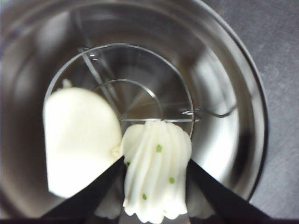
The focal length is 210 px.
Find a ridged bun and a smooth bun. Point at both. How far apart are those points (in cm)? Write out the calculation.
Ridged bun: pixel (156, 175), depth ~ 9.9 cm
Smooth bun: pixel (79, 139), depth ~ 17.1 cm
Difference in the image plane ~ 6.2 cm
Depth difference = 17.1 - 9.9 = 7.2 cm
Straight-line distance = sqrt(difference in the image plane**2 + depth difference**2) = sqrt(6.2**2 + 7.2**2) = 9.5 cm
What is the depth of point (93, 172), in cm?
17.4
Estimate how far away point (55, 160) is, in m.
0.17
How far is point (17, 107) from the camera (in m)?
0.18
